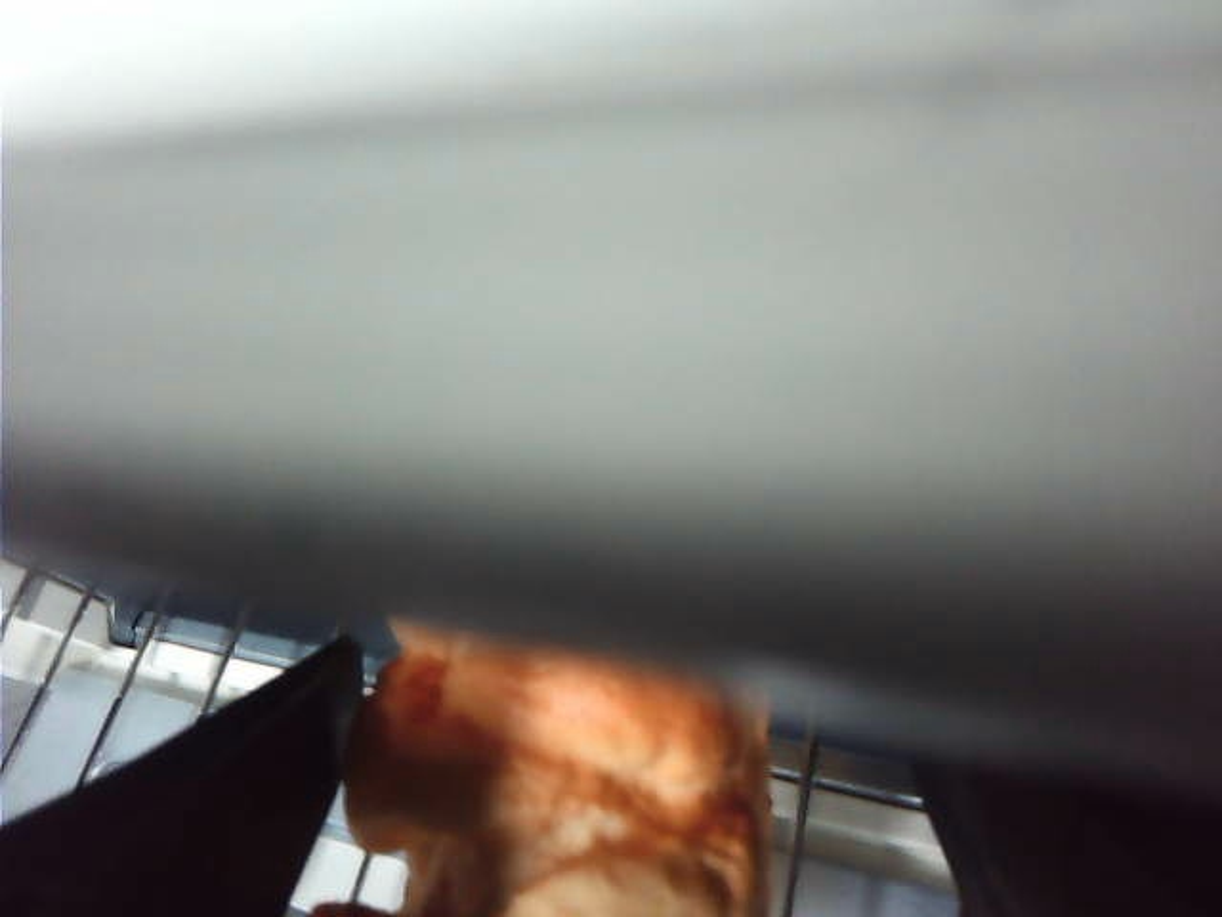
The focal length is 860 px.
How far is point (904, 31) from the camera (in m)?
0.111
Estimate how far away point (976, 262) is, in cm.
11.6
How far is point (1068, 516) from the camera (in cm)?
11.3
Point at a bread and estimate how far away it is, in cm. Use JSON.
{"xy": [573, 784], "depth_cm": 9.4}
